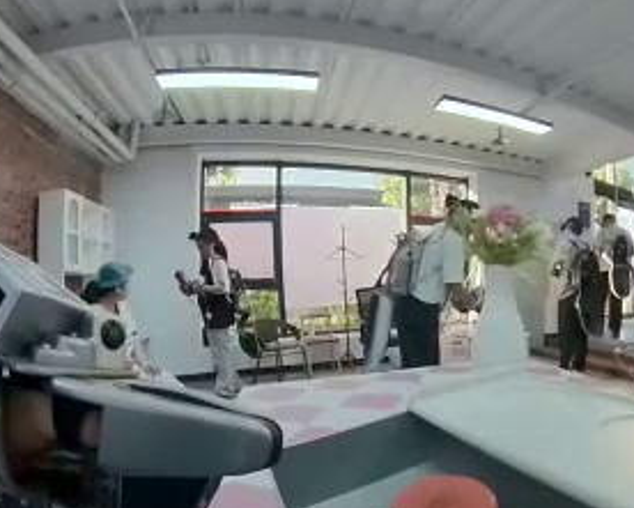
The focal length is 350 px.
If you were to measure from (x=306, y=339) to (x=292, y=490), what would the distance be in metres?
4.005

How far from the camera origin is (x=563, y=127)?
342.2cm

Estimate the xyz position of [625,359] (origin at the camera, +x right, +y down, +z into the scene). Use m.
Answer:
(3.220, 0.984, 2.571)

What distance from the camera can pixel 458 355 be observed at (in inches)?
160.23

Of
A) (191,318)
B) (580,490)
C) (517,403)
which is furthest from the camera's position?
(191,318)

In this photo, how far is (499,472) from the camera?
16.1 centimetres

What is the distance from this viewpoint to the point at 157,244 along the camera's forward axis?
435.9 centimetres

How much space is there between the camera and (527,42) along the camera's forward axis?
2357 mm

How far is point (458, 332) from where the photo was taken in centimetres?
415.3

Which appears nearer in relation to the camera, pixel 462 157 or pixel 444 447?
pixel 444 447

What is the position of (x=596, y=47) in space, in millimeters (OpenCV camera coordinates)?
(1998, -1839, 2112)

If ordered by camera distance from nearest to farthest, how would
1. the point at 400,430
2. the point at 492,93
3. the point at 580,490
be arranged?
the point at 580,490 → the point at 400,430 → the point at 492,93

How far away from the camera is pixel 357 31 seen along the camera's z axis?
8.411 feet

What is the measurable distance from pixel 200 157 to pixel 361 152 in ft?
6.446

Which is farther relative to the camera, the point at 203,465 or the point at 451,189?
the point at 451,189

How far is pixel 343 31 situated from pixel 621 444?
3.009 m

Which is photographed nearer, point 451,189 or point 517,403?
point 517,403

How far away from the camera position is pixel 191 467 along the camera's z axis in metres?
0.142

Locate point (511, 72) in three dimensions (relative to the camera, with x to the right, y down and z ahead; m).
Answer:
(1.530, -1.684, 2.674)

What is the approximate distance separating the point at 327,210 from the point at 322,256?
591 mm

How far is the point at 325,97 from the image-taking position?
3.752 metres

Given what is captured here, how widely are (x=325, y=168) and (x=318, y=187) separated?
0.255m

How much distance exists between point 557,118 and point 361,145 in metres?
2.326
